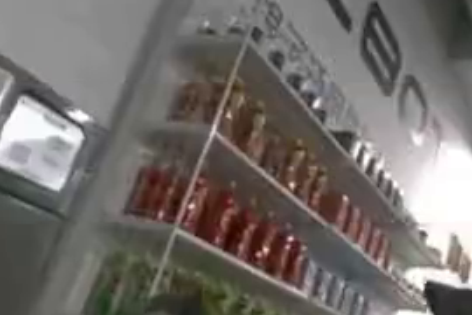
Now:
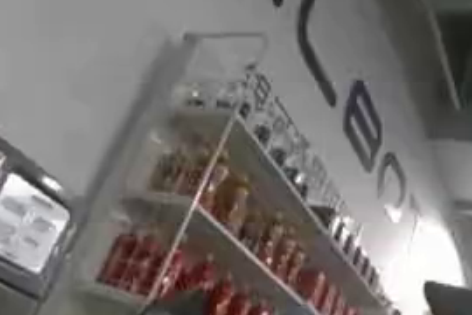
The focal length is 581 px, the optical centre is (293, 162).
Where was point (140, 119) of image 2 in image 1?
[154, 52]
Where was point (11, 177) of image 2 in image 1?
[21, 98]
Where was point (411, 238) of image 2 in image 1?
[434, 161]
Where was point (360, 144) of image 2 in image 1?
[379, 67]
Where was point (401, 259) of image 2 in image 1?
[424, 182]
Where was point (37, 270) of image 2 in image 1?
[58, 188]
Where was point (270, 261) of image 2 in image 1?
[292, 186]
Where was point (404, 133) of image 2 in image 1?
[424, 54]
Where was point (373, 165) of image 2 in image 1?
[392, 88]
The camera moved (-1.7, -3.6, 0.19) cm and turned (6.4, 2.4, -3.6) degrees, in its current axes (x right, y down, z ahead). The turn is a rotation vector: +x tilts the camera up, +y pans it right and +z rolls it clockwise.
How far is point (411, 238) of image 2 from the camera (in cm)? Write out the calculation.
Match in image 1: (434, 161)
Lens distortion: small
With the camera's turn undone = (434, 161) rotated by (-6.4, -2.4, 3.6) degrees = (407, 234)
Disparity in x = 407 − 411 = -4 px, too small to triangulate
Depth by eye ≈ 508.1 cm
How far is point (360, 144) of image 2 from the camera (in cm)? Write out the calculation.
Match in image 1: (379, 67)
Lens distortion: small
With the camera's turn undone = (379, 67) rotated by (-6.4, -2.4, 3.6) degrees = (357, 138)
Disparity in y = 138 − 144 = -6 px, too small to triangulate
Depth by eye ≈ 386.7 cm
